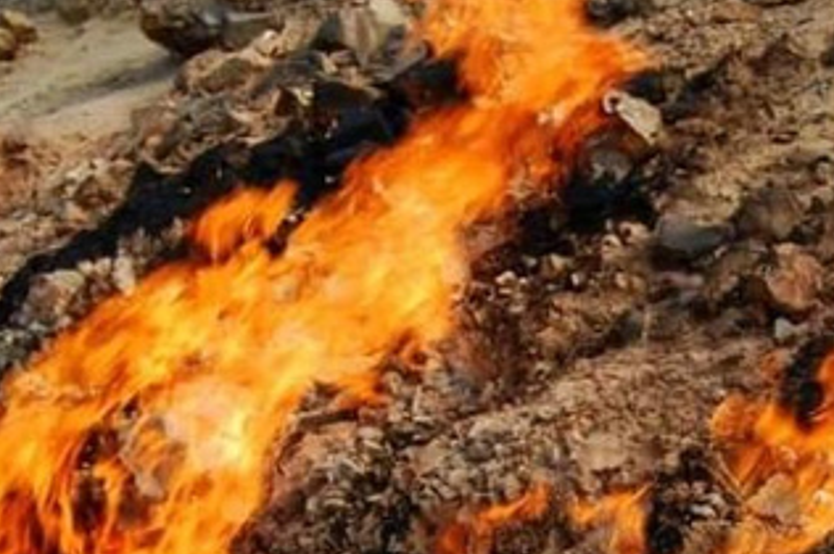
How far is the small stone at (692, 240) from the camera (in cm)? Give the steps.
Edge pixels: (653, 235), (731, 235)
Real size ≈ 30.9 cm
Apparent size = 731 - 653 = 78 px
Focal length ≈ 2270 px
Depth = focal length * real size / apparent size = 2270 * 30.9 / 78 = 899.3 cm
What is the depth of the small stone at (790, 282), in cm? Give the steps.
Edge pixels: (791, 243), (791, 319)
Real size ≈ 28.2 cm
Apparent size = 319 - 243 = 76 px
Depth = focal length * real size / apparent size = 2270 * 28.2 / 76 = 842.3 cm
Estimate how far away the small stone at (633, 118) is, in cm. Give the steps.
Edge pixels: (609, 91), (662, 143)
Real size ≈ 31.9 cm
Apparent size = sqrt((662 - 609)^2 + (143 - 91)^2) = 74 px
Depth = focal length * real size / apparent size = 2270 * 31.9 / 74 = 978.6 cm
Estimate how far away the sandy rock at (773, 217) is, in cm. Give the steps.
Edge pixels: (735, 213), (806, 213)
Real size ≈ 27.7 cm
Apparent size = 806 - 735 = 71 px
Depth = focal length * real size / apparent size = 2270 * 27.7 / 71 = 885.6 cm
